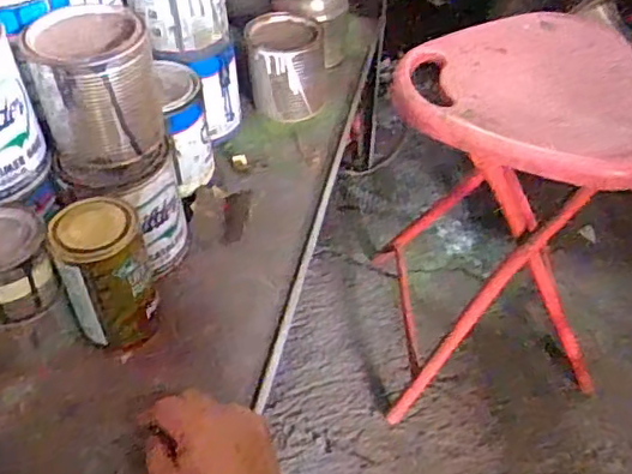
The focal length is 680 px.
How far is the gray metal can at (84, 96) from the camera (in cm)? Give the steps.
Endpoints: (72, 6), (133, 179)
Real size ≈ 16.1 cm
Size in pixels = √((133 - 72)² + (179 - 6)²) = 183 px
Distance = focal length × real size / size in pixels = 680 × 16.1 / 183 = 59.8 cm
